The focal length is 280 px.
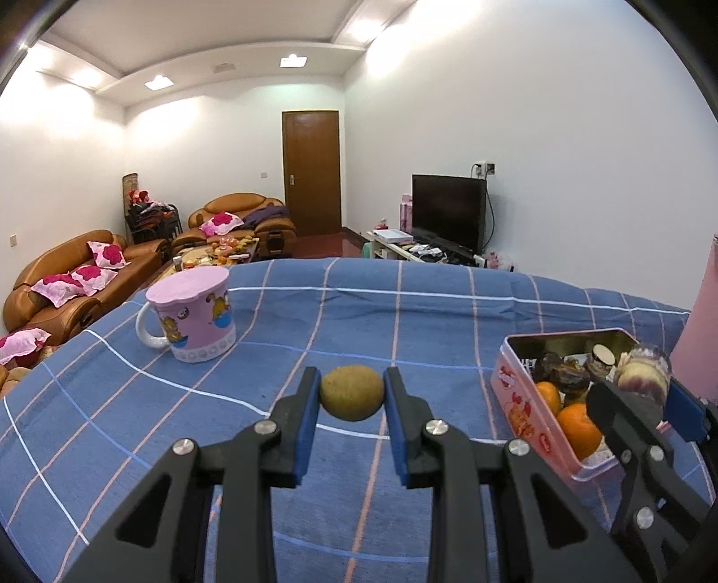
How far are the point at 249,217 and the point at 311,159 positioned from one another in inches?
57.19

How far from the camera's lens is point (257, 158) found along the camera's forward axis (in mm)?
3538

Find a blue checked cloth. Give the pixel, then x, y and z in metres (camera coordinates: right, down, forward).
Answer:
(359, 314), at (0.009, 0.009, 0.320)

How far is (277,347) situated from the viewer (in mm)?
290

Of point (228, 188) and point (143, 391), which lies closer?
point (143, 391)

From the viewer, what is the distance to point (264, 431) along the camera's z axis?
0.244 feet

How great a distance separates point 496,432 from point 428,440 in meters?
0.15

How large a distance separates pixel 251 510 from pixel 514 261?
163.6 cm

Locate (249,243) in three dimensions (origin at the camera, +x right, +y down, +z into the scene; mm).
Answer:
(-846, -528, 2135)

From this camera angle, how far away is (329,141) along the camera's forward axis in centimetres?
375.3

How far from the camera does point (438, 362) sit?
0.26 metres

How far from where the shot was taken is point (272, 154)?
358.1 centimetres

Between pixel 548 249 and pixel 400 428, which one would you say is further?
pixel 548 249

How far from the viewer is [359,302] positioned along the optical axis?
32.4 cm

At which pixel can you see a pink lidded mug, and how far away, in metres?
(190, 314), 0.243 metres

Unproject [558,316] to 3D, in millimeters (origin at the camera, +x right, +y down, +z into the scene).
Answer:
(255, 12, 268)

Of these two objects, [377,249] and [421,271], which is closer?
[421,271]

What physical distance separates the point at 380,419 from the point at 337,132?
4.54 m

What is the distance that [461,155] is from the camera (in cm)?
158.2
